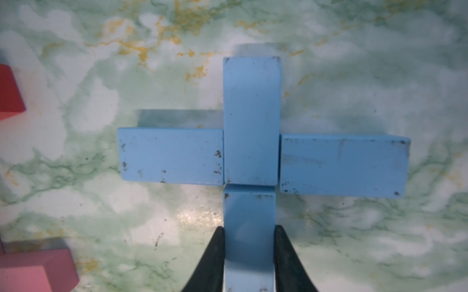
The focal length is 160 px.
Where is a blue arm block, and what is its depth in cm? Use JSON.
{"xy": [172, 155], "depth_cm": 9.1}
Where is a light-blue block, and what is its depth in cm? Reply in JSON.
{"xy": [249, 209], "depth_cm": 8.6}
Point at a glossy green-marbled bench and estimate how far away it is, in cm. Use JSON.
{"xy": [76, 192], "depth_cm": 11.7}
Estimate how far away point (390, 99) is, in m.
0.09
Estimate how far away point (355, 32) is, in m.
0.09
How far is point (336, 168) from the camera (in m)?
0.08
